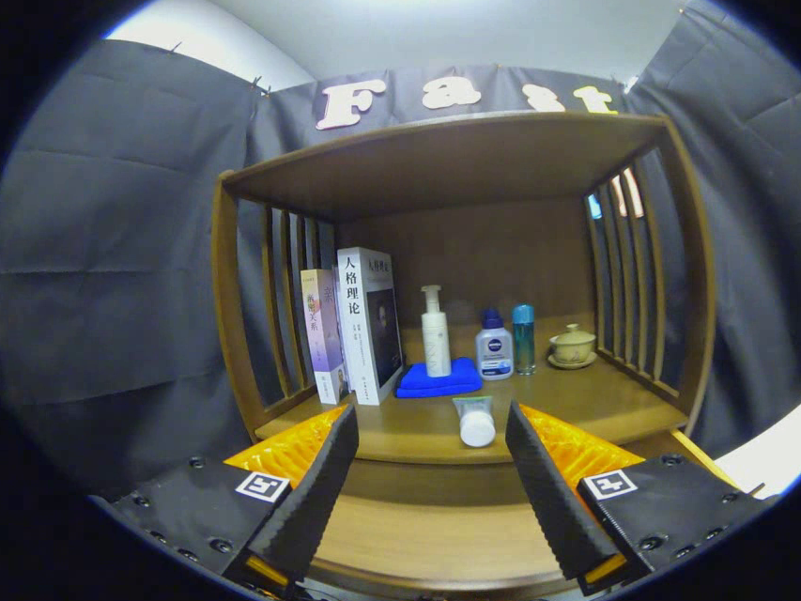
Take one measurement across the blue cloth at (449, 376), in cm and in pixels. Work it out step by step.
Actual size ≈ 12.7 cm
Endpoints: (400, 383), (478, 373)
Apparent size = √((478 - 400)² + (383 - 373)²) = 79 px
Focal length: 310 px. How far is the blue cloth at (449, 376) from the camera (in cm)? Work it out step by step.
Depth = focal length × actual size / apparent size = 310 × 12.7 / 79 = 49.8 cm
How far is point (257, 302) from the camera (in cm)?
92.4
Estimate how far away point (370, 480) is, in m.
0.36
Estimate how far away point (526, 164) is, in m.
0.39
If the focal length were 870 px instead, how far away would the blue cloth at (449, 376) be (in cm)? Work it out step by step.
Depth = focal length × actual size / apparent size = 870 × 12.7 / 79 = 139.9 cm
